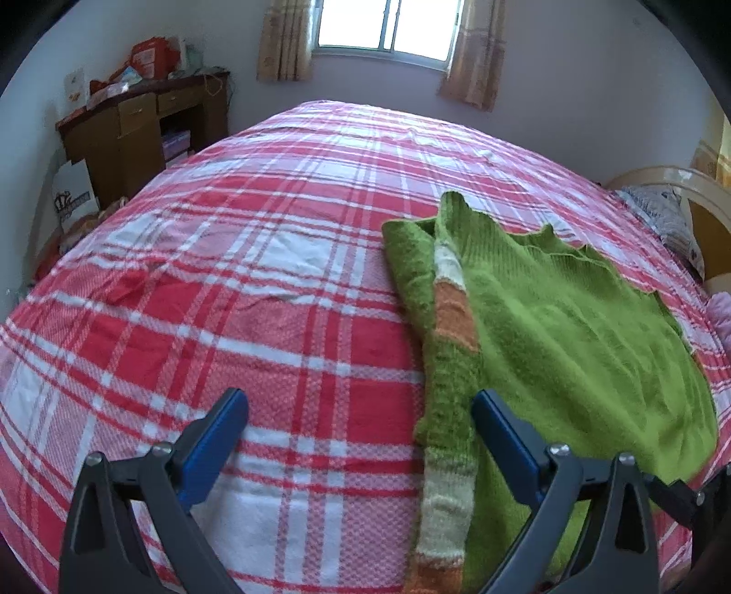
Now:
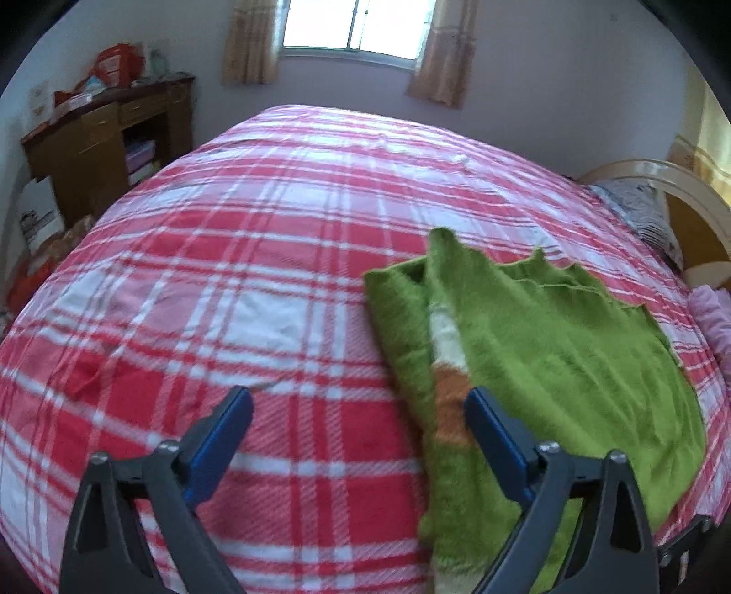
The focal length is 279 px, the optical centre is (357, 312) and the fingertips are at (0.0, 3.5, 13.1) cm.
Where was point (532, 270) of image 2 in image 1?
[540, 242]
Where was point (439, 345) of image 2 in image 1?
[439, 266]
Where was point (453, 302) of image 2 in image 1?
[458, 247]
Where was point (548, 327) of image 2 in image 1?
[550, 285]
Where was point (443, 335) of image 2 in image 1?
[444, 260]
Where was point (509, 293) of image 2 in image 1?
[514, 252]
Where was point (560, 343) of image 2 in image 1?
[561, 299]
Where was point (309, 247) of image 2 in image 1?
[337, 206]
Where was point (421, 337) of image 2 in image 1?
[426, 266]
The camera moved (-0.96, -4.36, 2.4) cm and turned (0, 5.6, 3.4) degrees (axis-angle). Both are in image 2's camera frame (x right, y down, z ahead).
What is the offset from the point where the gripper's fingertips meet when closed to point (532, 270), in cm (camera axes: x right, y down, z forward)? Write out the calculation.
Same point in image 1: (540, 242)
Lens distortion: too large to triangulate
Depth by eye ≈ 24.2 cm
Right of the camera ≈ 17.8 cm
Down from the camera ≈ -4.3 cm
Offset = (right, down, depth) - fingertips = (17.8, -4.3, 24.2) - (0.0, 3.5, 13.1) = (17.8, -7.8, 11.1) cm
Between the fingers? no
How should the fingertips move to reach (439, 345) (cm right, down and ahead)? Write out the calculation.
Same point in image 1: (439, 266)
Lens distortion: small
Corrected for the turn = (439, 266) rotated by (0, -5.6, -3.4) degrees = (407, 263)
Disparity in y = 263 - 345 = -82 px
Pixels from centre = 263 - 312 = -49 px
Depth = (focal length * move down - pixels from centre * move ahead) / disparity = (279 * (-4.36) - (-49) * 2.4) / (-82) = (-1216.44 - (-117.6)) / (-82) = -1098.84 / (-82) = 13.4 cm
Right of the camera ≈ 4.1 cm
Down from the camera ≈ 1.6 cm
Offset = (right, down, depth) - fingertips = (4.1, 1.6, 13.4) - (0.0, 3.5, 13.1) = (4.1, -1.9, 0.3) cm
Between the fingers? maybe
